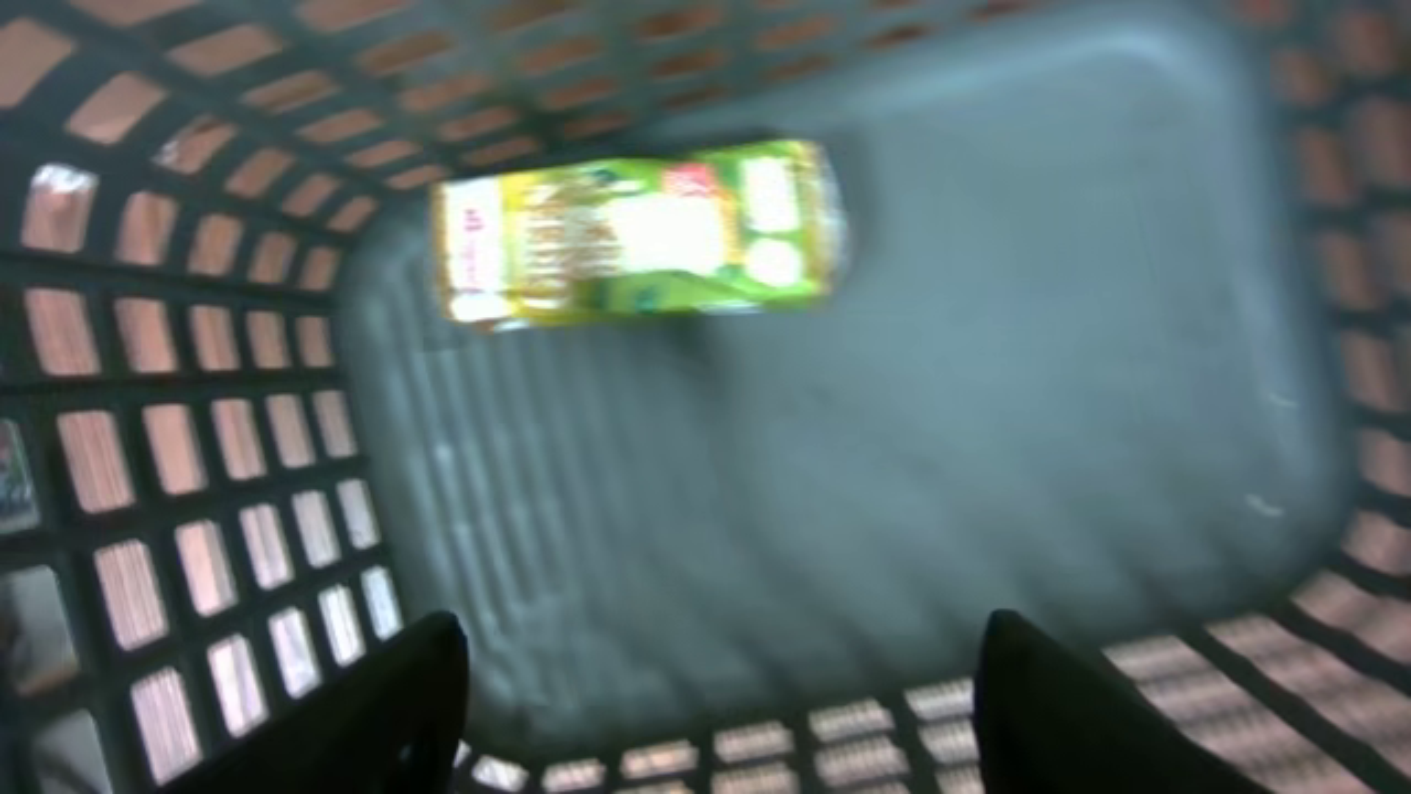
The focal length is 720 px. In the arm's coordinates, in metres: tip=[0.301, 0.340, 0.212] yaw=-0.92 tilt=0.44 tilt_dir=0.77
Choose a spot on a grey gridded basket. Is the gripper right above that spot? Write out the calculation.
Grey gridded basket: pixel (722, 510)
Going straight down, the gripper lands at: (733, 475)
Offset right in the image ≈ -0.005 m
Offset up in the image ≈ -0.014 m
Image right, in the arm's axes = (cos(yaw), sin(yaw)) = (cos(-0.92), sin(-0.92)) = (0.606, -0.796)
Image up, in the arm's axes = (-sin(yaw), cos(yaw)) = (0.796, 0.606)
Move = offset right × image right + offset up × image up = -0.005 × (0.606, -0.796) + (-0.014) × (0.796, 0.606) = (-0.014, -0.005) m
New position = tip + move = (0.301, 0.340) + (-0.014, -0.005) = (0.287, 0.335) m
Length of the move = √((-0.014)² + (-0.005)²) = 0.015 m
Lined up (within 0.02 m)? 0.015 < 0.02, so yes
